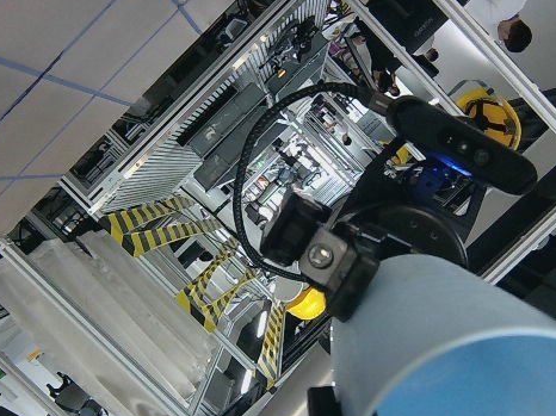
Is the distance from the camera to the spot at pixel <390, 237> greater than the distance to the spot at pixel <458, 360>?
Yes.
Give me the range from the camera to the spot at pixel <130, 28>. Measure in meters. Digits only.
1.00
How far into the scene is the spot at pixel <124, 161>, counting from the camera, in meters? Digits only.
1.93
Measure the spot at pixel <458, 360> to the spot at pixel <390, 237>, straight line. Measure in meters. Digits only.
0.07
Say which is nearer to the lens: the spot at pixel <123, 100> or the spot at pixel <304, 45>.
spot at pixel <123, 100>
